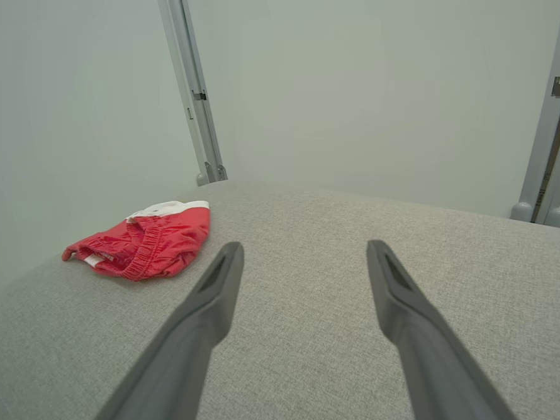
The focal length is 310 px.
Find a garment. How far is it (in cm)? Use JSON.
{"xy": [146, 242], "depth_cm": 35.7}
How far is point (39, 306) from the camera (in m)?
0.36
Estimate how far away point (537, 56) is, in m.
0.58
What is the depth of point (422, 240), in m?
0.37
